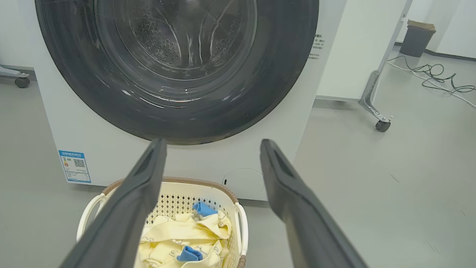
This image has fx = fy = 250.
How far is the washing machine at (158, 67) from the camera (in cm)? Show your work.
Physical span ≈ 58.0 cm
Edges: (34, 67), (323, 67)
Apparent span = 323 - 34 = 289 px
Distance from the camera = focal length · physical span / apparent span = 250 · 58.0 / 289 = 50.2 cm
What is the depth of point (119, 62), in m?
0.503
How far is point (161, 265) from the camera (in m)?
0.457
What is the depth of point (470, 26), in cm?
252.4
